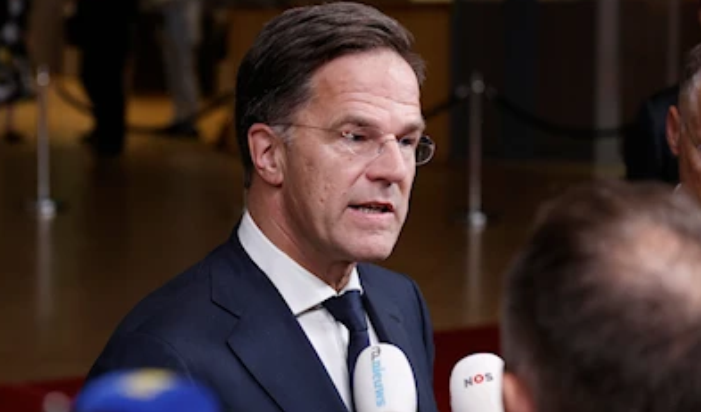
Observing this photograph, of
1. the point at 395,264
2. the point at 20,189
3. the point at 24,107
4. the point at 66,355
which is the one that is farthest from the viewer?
the point at 24,107

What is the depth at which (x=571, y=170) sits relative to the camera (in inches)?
535

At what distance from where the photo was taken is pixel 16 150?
1494 cm

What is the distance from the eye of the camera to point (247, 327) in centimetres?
246

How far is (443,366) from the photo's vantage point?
650 cm

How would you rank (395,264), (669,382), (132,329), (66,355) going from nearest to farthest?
(669,382), (132,329), (66,355), (395,264)

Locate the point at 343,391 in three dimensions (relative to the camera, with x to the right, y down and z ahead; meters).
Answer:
(-0.01, 0.28, 2.51)

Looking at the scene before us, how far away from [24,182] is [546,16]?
4596mm

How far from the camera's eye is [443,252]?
9.46 m

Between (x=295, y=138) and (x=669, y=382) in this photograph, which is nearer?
(x=669, y=382)

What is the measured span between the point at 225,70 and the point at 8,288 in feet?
29.7

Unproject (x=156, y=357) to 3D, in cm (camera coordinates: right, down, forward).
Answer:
(-28, 22, 236)

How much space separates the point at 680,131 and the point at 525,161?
10885mm

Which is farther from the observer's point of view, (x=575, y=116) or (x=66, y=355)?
(x=575, y=116)

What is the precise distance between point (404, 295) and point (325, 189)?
0.30 metres

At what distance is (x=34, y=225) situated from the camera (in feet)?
34.0

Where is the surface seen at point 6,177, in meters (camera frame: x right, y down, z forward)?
(-2.69, -0.22, 12.83)

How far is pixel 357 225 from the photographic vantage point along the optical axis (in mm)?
2605

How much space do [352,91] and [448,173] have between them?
10.9m

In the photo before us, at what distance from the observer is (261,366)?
243cm

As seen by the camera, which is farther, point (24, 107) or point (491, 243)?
point (24, 107)

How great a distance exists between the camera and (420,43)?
14166 millimetres

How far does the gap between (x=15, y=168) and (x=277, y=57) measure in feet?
36.8
